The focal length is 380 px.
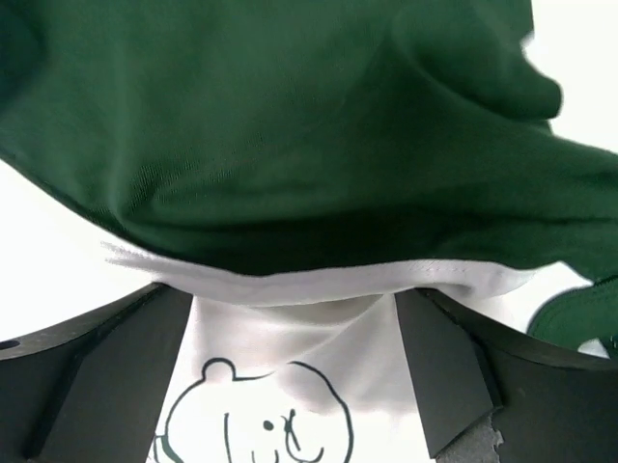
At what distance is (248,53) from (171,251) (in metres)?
0.078

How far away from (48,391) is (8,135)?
11.8 cm

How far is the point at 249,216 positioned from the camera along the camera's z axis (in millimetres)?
139

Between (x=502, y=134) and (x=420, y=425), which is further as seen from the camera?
(x=420, y=425)

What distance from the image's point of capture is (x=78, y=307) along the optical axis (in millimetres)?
161

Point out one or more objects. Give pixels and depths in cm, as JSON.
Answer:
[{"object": "bunched green sleeve", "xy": [291, 126], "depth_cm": 13.6}]

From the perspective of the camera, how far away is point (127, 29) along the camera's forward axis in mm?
131

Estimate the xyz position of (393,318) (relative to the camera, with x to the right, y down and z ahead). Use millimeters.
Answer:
(34, 33, 154)

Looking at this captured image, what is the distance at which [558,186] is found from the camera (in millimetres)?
131

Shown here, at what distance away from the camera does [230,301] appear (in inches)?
5.77

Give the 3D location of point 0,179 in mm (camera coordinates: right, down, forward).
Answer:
(-122, -23, 148)

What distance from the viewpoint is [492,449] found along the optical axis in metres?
0.075

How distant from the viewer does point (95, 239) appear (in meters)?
0.146

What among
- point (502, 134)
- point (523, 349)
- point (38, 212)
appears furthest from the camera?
point (38, 212)

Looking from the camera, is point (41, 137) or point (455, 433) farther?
point (41, 137)

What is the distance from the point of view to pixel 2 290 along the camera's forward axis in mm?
162

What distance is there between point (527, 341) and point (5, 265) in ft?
0.633

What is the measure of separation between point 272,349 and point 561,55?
0.149 metres
